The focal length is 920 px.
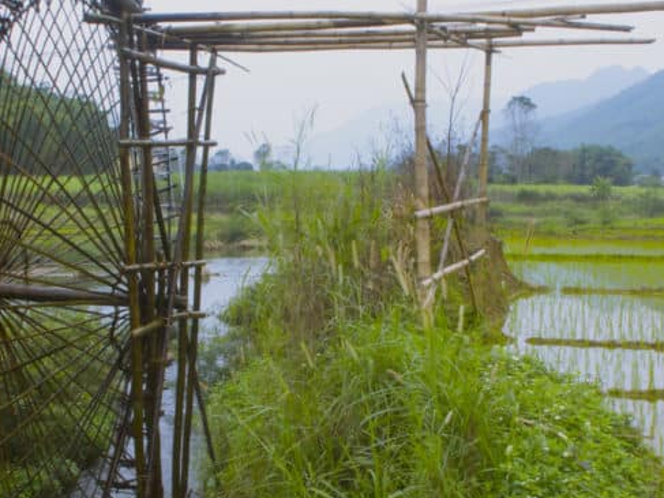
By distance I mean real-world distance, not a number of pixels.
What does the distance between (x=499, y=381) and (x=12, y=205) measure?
312 cm

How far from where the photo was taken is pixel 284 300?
7.08 m

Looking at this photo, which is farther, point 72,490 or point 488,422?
point 72,490

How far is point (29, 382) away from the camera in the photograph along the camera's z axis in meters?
5.87

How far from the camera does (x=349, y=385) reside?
549 centimetres

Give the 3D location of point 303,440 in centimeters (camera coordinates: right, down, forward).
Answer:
(-17, 112, 531)

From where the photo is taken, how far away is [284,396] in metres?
5.53

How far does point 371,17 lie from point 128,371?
280cm

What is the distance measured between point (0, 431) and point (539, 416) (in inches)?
144

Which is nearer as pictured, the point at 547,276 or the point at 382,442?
the point at 382,442

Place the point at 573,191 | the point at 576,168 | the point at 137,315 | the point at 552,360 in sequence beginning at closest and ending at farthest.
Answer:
the point at 137,315 < the point at 552,360 < the point at 573,191 < the point at 576,168

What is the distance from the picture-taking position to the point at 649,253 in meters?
17.2

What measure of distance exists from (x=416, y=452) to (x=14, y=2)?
3370 mm

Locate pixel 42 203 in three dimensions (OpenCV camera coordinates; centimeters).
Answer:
(-193, -30, 612)

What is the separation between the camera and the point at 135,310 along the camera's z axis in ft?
16.1

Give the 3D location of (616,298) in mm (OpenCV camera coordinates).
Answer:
(3900, 677, 12570)

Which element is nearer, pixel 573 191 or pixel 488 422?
pixel 488 422

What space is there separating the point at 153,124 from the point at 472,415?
116 inches

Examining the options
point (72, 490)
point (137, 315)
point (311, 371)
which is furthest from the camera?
point (72, 490)

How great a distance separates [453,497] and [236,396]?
3.37 meters

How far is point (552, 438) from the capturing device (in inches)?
212

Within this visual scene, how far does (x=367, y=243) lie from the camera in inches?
309

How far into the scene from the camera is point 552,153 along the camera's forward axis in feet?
116
